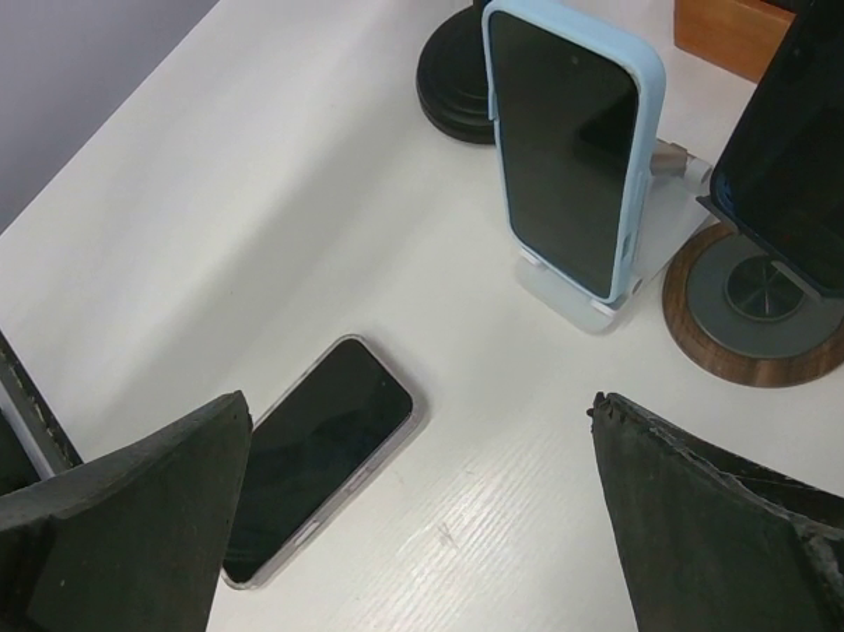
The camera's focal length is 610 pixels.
Which 3D move takes the light-blue phone near (574, 73) to the white stand near (673, 213), stated as camera left/right, up/down and forward/back distances? (Unit: cm)

right by 8.6cm, down by 2.3cm, forward by 12.4cm

Is the black phone stand near (451, 70) to the left or right of the white stand near (673, 213) in the image?

left

With the white stand near (673, 213) as the fixed target, is the black phone stand near (451, 70) moved down or up in the image?

down

So if the arm pushes the gripper 20cm forward, do the fingertips end up past the black phone stand near (451, 70) or not? Write 1 for yes and 0 for no.

0

